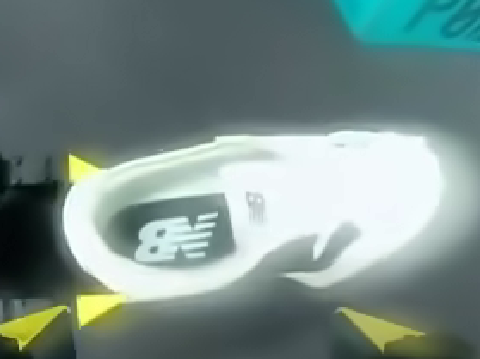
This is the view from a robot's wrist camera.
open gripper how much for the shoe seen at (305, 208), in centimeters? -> 7.8
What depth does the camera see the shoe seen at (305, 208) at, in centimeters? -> 20.1
